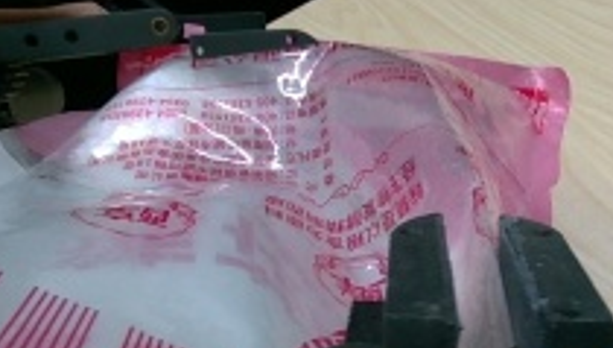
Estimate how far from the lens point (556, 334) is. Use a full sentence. In camera coordinates, point (556, 334) has a depth of 0.070 meters.
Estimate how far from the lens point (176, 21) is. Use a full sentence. In camera coordinates, point (176, 21) has a depth of 0.201 meters.
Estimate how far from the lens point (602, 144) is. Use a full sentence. In camera coordinates, point (602, 144) has a depth of 0.313 meters.
